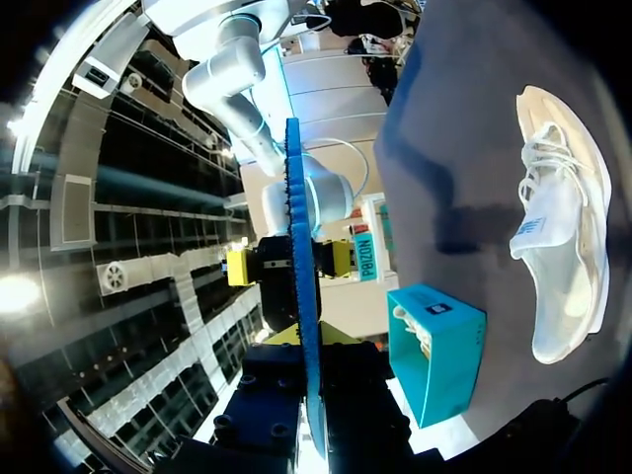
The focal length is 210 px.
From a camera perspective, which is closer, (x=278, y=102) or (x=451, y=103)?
(x=451, y=103)

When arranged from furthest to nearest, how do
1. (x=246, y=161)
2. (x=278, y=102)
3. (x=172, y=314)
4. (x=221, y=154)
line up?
(x=221, y=154) > (x=172, y=314) > (x=246, y=161) > (x=278, y=102)

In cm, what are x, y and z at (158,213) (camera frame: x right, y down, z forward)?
(-373.7, -67.5, 396.2)

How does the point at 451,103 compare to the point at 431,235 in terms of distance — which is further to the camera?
the point at 431,235

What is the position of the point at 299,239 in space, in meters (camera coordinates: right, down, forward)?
(-0.006, -0.001, 0.079)

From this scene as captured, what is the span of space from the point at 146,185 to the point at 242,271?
498.0 cm

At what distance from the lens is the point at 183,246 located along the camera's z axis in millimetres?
4712

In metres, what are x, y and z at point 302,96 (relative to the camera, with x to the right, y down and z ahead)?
(-0.138, -1.726, 2.039)

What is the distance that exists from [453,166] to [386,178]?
1.702 ft

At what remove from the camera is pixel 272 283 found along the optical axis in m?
0.22

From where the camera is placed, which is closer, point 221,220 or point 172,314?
point 172,314

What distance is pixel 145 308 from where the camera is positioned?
329.6 centimetres

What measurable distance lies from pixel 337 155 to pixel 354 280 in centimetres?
144.1

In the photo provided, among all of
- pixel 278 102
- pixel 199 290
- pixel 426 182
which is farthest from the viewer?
pixel 199 290

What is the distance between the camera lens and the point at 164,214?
4.16 metres

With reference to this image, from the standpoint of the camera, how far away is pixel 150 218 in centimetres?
374.2

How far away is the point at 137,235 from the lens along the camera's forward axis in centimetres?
336.5

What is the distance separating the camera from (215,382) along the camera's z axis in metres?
4.51

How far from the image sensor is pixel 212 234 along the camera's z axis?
19.338ft

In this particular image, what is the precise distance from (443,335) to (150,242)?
5.27 metres

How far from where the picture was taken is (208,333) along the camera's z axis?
4816mm

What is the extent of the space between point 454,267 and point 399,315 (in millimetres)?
253

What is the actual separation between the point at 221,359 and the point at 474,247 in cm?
667.2
